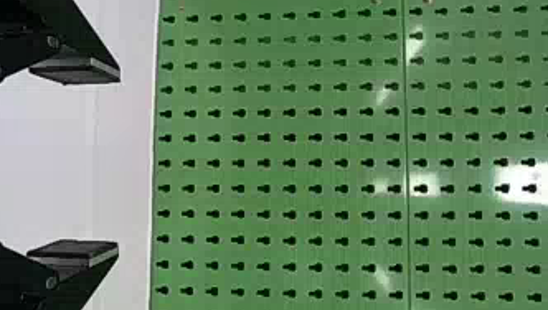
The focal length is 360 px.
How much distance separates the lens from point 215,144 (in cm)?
70.8

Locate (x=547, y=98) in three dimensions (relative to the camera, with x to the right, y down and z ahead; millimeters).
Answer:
(521, -108, 681)

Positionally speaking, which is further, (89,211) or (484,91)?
(484,91)

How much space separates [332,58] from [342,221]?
1.058ft

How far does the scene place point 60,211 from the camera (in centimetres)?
56.9

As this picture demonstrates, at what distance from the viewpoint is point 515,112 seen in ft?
2.238

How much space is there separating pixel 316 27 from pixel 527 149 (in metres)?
0.468

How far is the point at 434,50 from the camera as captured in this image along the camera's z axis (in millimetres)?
704

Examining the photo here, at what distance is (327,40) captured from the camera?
2.359ft

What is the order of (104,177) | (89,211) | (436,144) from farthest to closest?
1. (436,144)
2. (104,177)
3. (89,211)

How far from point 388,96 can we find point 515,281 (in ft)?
1.365

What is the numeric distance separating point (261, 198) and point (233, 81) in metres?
0.242

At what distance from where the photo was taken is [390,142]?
2.267 feet

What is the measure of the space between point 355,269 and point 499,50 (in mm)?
508

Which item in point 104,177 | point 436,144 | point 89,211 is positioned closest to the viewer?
point 89,211

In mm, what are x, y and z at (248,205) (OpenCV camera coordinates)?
(-50, 99, 694)

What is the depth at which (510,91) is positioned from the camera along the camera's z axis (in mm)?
687

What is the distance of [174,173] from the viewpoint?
0.708m

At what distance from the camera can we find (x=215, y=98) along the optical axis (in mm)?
719

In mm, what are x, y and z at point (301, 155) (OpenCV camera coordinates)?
(53, 2, 698)

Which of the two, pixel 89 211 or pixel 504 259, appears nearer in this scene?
pixel 89 211

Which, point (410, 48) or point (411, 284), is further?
point (410, 48)

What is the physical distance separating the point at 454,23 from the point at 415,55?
0.100 meters
